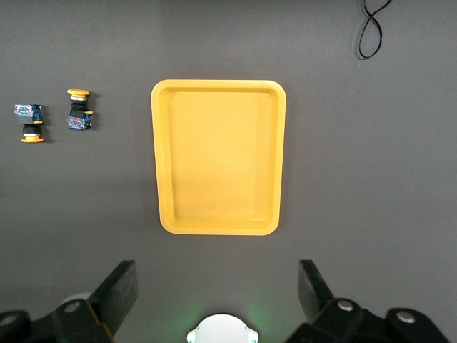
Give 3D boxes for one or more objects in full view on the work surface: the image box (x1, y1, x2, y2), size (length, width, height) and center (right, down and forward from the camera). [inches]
- yellow plastic tray: [151, 80, 286, 235], [13.0, 10.5, 1.2], [-0.8, -0.8, 23.3] in

